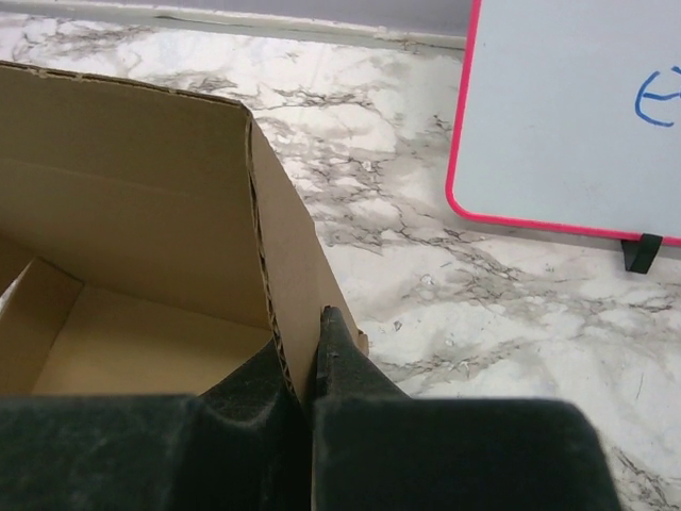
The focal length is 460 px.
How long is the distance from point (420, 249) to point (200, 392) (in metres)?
0.206

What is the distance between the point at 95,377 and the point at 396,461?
1.250 ft

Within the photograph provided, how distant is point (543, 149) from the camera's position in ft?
1.103

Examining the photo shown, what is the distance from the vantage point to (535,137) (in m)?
0.334

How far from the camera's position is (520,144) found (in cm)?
33.8

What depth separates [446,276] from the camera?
1.225ft

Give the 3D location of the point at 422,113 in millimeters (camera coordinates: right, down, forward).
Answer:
(78, -135, 441)

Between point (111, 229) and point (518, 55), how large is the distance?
0.279 m

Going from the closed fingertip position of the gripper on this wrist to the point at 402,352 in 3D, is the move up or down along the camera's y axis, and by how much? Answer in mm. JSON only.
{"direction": "down", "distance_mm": 54}

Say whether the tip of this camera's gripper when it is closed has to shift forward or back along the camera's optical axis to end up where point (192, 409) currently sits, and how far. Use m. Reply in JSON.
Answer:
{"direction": "back", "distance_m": 0.114}

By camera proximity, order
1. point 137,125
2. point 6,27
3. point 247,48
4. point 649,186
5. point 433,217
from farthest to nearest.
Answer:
point 6,27 > point 247,48 > point 433,217 > point 649,186 > point 137,125

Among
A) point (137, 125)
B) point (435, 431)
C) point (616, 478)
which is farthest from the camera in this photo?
point (616, 478)

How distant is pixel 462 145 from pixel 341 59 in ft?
0.654

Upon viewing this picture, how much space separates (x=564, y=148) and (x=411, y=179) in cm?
12.7

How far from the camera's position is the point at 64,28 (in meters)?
0.538

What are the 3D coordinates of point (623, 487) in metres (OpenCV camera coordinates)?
(0.187, 0.153, 0.303)

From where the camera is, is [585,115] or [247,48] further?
[247,48]

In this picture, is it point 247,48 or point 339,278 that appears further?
point 247,48

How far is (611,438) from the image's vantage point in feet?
1.036

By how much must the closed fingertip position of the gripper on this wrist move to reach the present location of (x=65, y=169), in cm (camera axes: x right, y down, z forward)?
(-9.0, -5.0, 1.1)

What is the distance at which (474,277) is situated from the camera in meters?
0.371

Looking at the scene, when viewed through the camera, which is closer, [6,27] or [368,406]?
[368,406]

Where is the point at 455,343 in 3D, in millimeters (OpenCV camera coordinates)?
(88, 67, 351)

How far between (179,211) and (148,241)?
0.189 ft

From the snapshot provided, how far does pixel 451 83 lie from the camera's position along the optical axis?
0.452 meters

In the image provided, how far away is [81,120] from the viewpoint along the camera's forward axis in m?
0.124

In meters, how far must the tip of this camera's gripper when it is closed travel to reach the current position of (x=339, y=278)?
0.231
